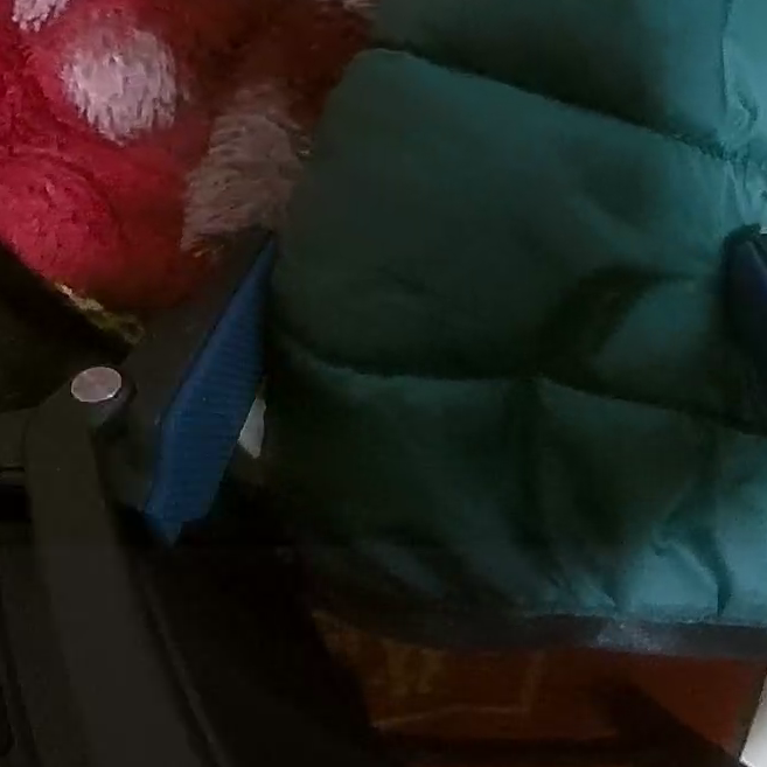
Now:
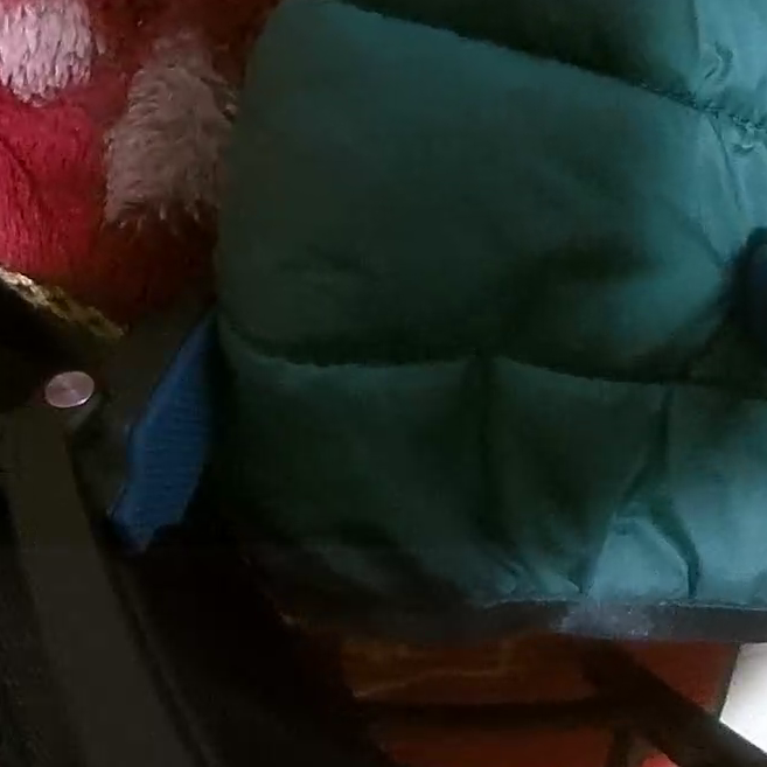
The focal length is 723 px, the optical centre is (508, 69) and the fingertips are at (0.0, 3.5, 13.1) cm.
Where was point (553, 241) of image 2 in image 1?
[591, 273]
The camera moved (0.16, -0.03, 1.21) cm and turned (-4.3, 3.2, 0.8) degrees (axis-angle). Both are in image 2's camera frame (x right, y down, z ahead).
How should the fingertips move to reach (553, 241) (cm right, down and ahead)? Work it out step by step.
Same point in image 1: (591, 273)
Lens distortion: too large to triangulate
Depth by eye ~ 9.0 cm
Right of the camera = (x - centre x) * depth / focal length = (553 - 508) * 9.0 / 723 = 0.6 cm
Down from the camera = (y - centre y) * depth / focal length = (241 - 69) * 9.0 / 723 = 2.1 cm
Offset = (right, down, depth) - fingertips = (0.6, 2.1, 9.0) - (0.0, 3.5, 13.1) = (0.6, -1.4, -4.1) cm
Would the fingertips close on that exact spot? no
